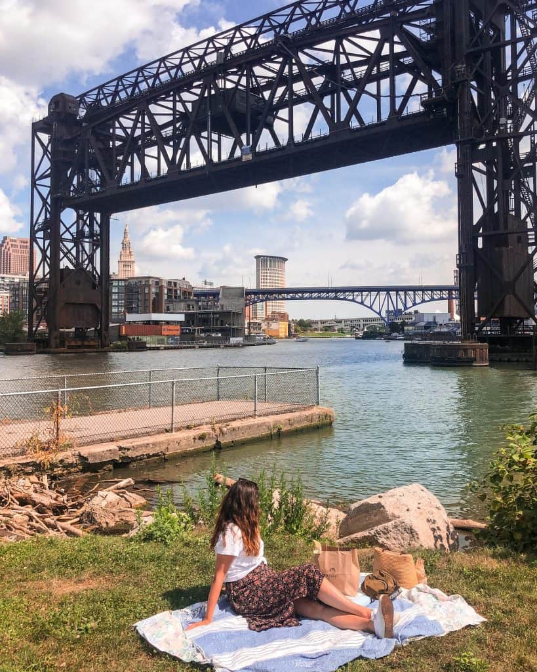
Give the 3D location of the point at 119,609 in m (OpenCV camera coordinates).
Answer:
(-1.24, 2.28, 4.98)

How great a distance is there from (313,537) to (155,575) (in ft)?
7.82

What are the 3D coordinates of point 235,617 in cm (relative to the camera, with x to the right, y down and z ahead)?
(-27, 229, 485)

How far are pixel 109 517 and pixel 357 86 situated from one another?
2022 inches

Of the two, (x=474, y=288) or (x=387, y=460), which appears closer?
(x=387, y=460)

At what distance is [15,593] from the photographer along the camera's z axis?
532 centimetres

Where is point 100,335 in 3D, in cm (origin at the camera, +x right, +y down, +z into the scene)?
(-2082, -4, 7400)

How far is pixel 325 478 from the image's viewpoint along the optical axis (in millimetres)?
12586

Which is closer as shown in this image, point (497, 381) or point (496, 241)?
point (497, 381)

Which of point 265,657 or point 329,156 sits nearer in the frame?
point 265,657

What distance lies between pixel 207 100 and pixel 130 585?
5803 cm

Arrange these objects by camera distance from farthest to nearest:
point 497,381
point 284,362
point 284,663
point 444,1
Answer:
point 284,362, point 444,1, point 497,381, point 284,663

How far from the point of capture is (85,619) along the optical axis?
15.6ft

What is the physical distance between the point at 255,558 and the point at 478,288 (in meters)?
48.6

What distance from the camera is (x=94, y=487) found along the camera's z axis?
11211 mm

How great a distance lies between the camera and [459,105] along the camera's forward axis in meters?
46.8

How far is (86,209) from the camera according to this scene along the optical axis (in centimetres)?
7012

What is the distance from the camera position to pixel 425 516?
7.38 m

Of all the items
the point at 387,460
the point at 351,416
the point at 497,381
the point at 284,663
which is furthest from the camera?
the point at 497,381

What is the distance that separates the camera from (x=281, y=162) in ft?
189

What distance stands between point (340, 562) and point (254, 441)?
456 inches

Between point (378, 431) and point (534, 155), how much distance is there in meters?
41.2

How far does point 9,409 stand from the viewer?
22.0m
